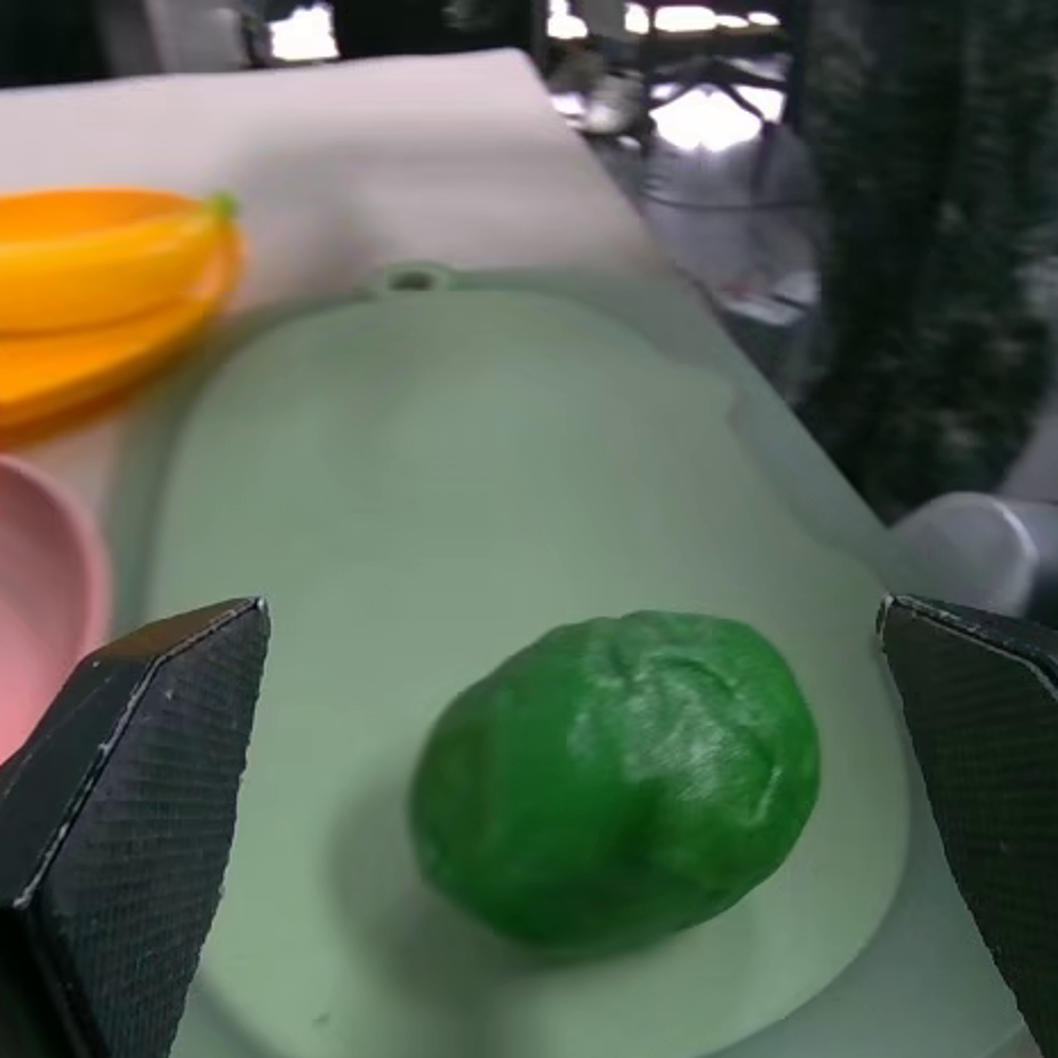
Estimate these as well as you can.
I'm curious how wide the fruit is. No need to be exact.
Answer: The fruit: about 67 mm.
